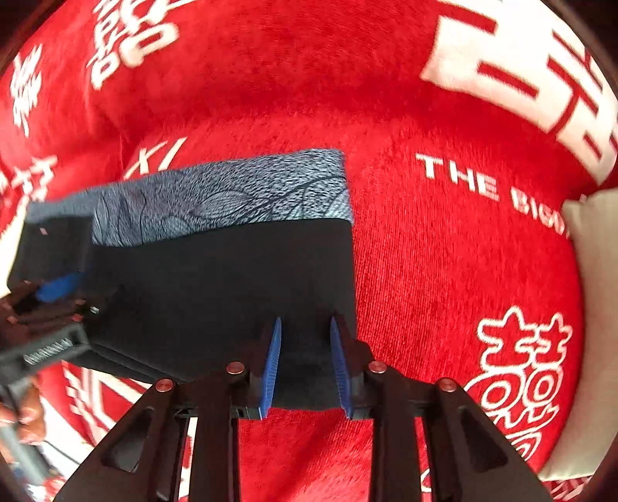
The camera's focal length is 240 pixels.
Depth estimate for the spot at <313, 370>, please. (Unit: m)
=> Close to 0.121m.
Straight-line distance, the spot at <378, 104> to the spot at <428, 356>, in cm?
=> ~22.3cm
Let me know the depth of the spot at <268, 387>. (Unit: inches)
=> Depth: 3.1in.
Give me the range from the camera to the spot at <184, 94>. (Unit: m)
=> Roughly 0.183m.
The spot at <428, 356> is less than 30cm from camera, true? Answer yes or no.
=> Yes
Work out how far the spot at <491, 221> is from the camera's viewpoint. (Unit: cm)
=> 17.0cm from the camera.
